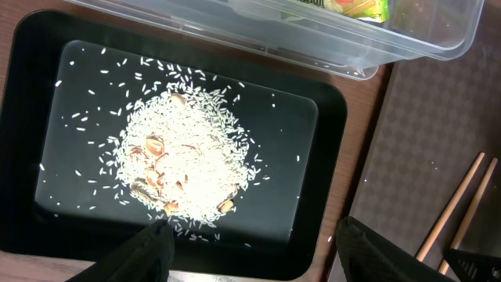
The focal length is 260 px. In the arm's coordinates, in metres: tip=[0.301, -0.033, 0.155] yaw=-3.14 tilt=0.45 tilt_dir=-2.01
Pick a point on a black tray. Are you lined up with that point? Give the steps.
Black tray: pixel (72, 237)
Spot straight below the gripper: (218, 166)
Error right in the picture ≈ -0.131 m
Error up in the picture ≈ -0.062 m
Picture right, in the arm's axes = (cos(yaw), sin(yaw)) = (cos(-3.14), sin(-3.14)) = (-1.000, -0.002)
Picture up, in the arm's axes = (-sin(yaw), cos(yaw)) = (0.002, -1.000)
Move = error right · picture right + error up · picture up = -0.131 · (-1.000, -0.002) + (-0.062) · (0.002, -1.000) = (0.131, 0.062) m
Target = tip + move = (0.301, -0.033) + (0.131, 0.062) = (0.432, 0.029) m
Distance to move = √(0.131² + 0.062²) = 0.145 m
Lined up (within 0.02 m)? 0.145 ≥ 0.02, so no
